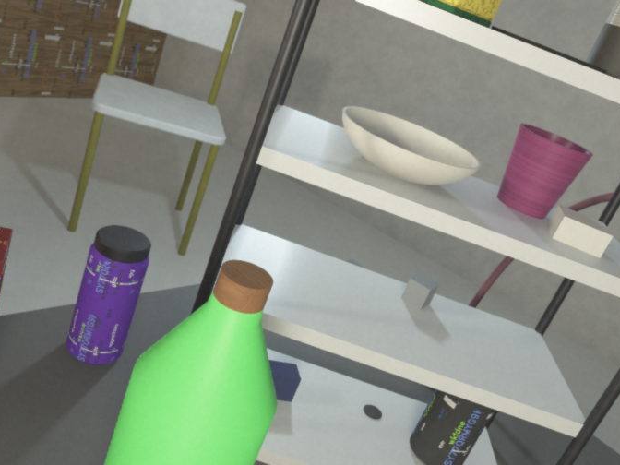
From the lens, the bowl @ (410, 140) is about 0.693 metres away.
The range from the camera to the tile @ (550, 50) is 0.540 metres.
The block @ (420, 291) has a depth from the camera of 0.736 metres.
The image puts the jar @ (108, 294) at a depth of 0.676 metres.
